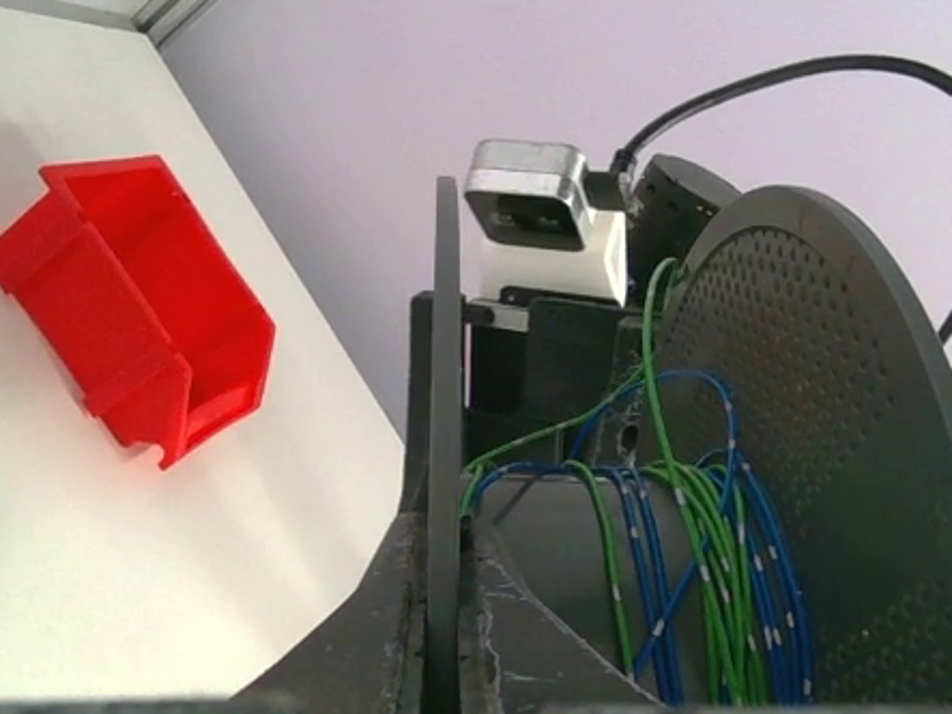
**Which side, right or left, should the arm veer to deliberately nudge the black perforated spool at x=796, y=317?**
right

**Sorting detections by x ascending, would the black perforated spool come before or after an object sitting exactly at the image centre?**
after

